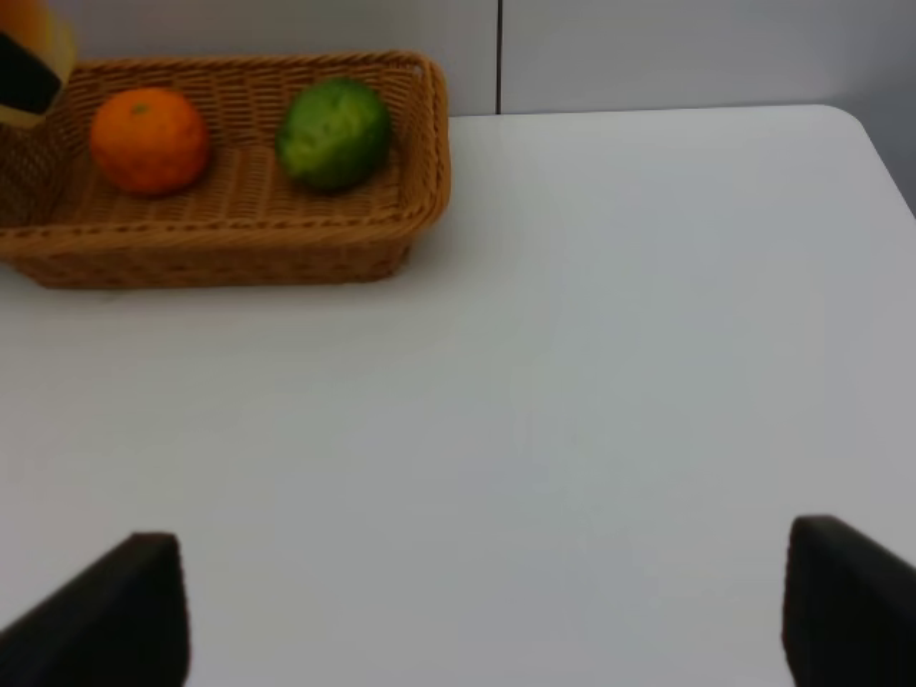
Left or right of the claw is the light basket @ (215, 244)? Left
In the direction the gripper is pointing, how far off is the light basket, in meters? 0.370 meters
